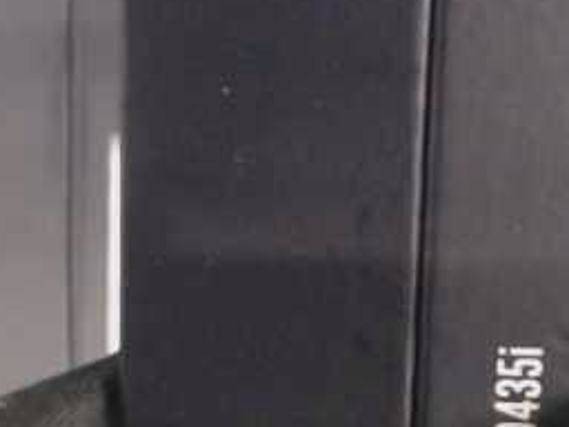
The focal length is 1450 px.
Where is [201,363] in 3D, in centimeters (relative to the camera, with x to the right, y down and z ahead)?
(-0.8, 1.4, 13.5)

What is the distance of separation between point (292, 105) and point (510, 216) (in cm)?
2.2

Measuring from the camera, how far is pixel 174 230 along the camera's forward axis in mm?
131

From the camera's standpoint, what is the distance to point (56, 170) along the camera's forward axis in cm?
36.2

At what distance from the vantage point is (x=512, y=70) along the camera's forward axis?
0.125m

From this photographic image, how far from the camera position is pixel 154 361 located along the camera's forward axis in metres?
0.135

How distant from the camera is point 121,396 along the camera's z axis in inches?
5.43

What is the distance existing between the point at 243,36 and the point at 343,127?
0.038 feet

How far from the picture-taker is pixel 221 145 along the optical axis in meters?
0.129

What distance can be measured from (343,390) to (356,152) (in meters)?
0.023

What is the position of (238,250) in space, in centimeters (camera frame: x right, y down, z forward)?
(-0.4, 0.3, 13.2)

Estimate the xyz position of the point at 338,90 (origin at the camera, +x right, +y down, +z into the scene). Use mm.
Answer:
(5, -11, 127)

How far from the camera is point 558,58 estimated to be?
124 mm

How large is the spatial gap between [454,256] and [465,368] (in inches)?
0.44

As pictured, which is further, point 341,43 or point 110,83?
point 110,83

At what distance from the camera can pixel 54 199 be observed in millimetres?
363

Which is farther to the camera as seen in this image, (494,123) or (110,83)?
(110,83)

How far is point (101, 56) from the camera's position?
0.356m

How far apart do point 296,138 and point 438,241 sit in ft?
0.052
